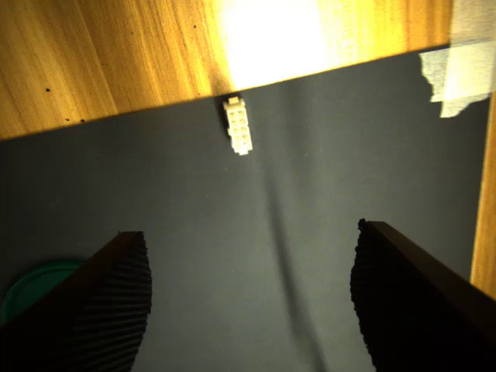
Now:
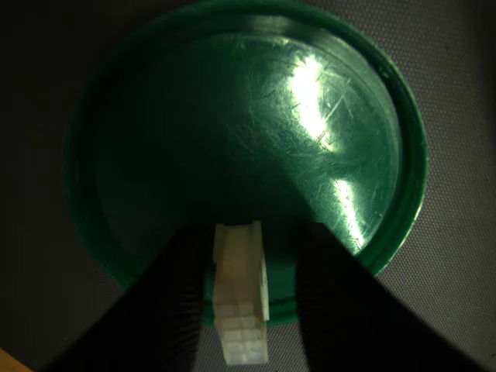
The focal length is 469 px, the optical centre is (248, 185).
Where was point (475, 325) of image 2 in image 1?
out of view
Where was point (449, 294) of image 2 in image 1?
out of view
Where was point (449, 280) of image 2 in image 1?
out of view
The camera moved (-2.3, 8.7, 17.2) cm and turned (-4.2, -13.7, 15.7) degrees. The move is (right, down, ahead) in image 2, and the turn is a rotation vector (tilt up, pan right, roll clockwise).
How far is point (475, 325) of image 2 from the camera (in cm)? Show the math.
Same point in image 1: out of view, so can't triangulate
Depth by eye ≈ 16.4 cm
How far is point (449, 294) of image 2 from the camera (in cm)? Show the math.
Same point in image 1: out of view, so can't triangulate
Depth by eye ≈ 15.9 cm
